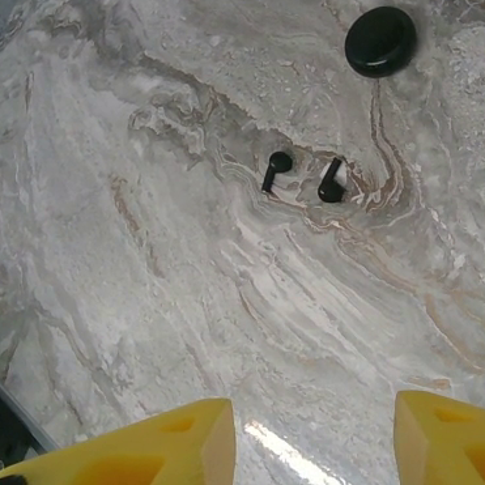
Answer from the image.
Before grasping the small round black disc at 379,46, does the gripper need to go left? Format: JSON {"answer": false}
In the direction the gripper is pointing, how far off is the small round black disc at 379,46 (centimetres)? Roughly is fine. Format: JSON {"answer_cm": 28}
